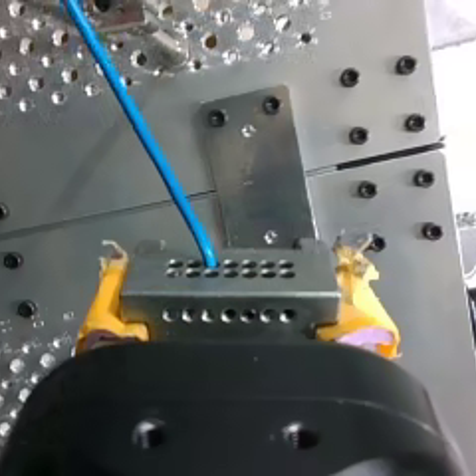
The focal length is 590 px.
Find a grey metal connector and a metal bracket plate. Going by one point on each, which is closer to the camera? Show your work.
Grey metal connector: at (229, 298), depth ≈ 11.6 cm
Metal bracket plate: at (256, 169), depth ≈ 33.1 cm
Compare the depths: 11.6 < 33.1
Closer: grey metal connector
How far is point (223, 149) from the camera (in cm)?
33.1
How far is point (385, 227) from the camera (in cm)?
33.4
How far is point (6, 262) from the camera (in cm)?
35.8
